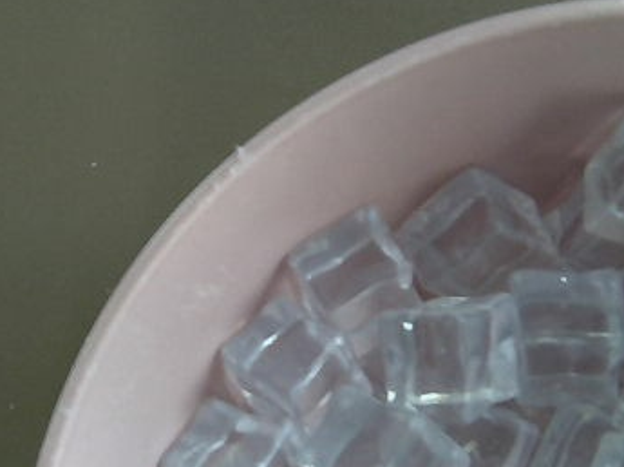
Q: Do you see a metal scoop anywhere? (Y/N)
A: N.
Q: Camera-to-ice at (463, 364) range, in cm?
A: 17.0
